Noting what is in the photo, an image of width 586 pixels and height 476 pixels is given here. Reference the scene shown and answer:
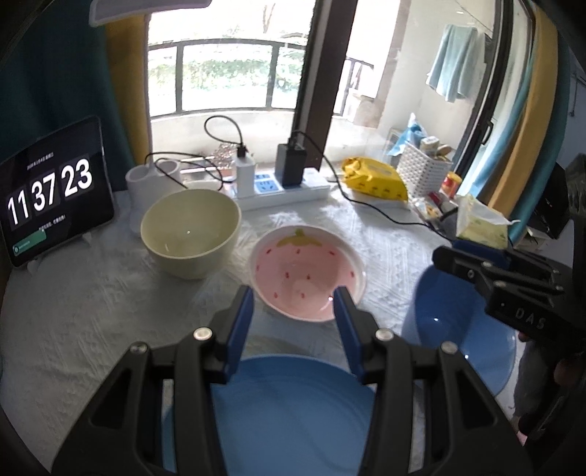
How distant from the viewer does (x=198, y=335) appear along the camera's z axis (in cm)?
7.5

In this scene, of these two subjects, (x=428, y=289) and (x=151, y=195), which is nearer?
(x=428, y=289)

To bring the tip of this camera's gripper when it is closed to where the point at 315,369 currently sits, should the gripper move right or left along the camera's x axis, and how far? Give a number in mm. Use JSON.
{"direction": "right", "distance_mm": 21}

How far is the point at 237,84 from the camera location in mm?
1462

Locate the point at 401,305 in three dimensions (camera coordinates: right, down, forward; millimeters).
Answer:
(146, 92, 263)

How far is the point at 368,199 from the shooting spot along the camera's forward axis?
39.8 centimetres

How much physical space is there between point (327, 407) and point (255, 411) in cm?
6.5

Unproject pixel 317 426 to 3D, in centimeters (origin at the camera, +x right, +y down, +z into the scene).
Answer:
(2.4, 17.3, 14.9)

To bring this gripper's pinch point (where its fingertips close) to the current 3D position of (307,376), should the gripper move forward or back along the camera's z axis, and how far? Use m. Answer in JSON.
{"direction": "forward", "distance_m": 0.036}

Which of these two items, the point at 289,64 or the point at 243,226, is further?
the point at 289,64

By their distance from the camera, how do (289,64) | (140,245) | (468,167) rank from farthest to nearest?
(289,64), (468,167), (140,245)

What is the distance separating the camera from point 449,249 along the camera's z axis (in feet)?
0.45

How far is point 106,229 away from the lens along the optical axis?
0.27 m

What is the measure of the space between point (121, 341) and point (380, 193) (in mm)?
456

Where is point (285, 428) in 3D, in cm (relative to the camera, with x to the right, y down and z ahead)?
(-0.5, 17.2, 14.5)

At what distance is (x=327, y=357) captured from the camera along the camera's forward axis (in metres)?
0.21

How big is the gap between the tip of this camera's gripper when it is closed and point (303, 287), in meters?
0.13

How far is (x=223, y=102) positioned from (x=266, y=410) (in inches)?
76.05

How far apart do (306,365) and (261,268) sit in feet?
0.36

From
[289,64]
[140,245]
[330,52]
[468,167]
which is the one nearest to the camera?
[140,245]

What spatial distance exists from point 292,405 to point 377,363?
144mm

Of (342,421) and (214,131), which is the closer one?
(342,421)

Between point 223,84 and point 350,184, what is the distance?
165.3cm

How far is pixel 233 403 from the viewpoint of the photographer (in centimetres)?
15.1

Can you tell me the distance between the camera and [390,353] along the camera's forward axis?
0.215 ft

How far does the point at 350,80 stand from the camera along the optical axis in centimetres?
171.5

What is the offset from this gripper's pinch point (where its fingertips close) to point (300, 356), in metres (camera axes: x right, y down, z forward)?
(0.008, 0.064, 0.035)
